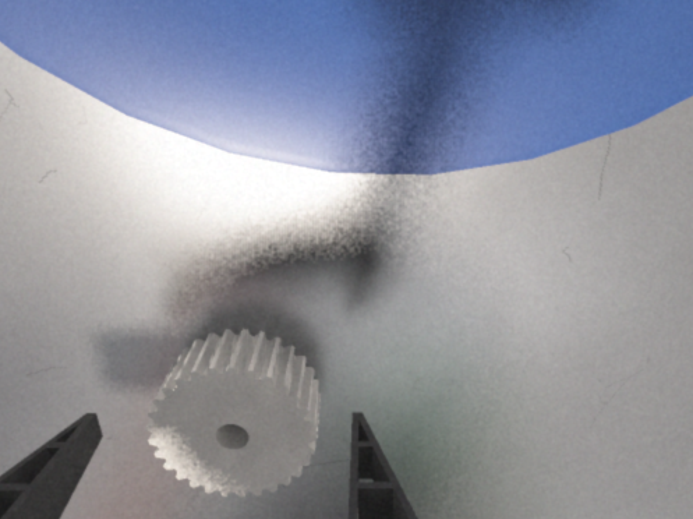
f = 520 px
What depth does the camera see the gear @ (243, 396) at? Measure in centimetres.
14.8 centimetres
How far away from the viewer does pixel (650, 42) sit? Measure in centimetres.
11.2 centimetres
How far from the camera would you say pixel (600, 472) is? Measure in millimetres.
184 millimetres
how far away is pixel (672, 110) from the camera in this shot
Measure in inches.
5.2 inches
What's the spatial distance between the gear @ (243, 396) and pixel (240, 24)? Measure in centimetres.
9.5 centimetres
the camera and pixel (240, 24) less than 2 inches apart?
no
